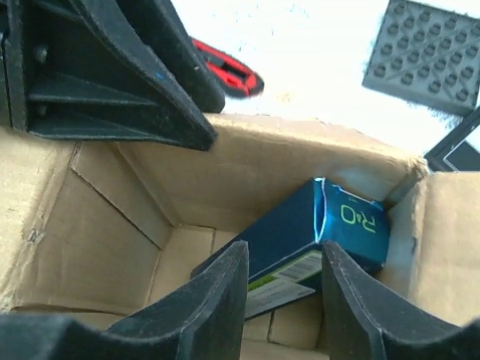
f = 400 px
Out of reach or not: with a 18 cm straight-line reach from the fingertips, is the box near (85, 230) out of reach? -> no
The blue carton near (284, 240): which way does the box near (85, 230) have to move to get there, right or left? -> right
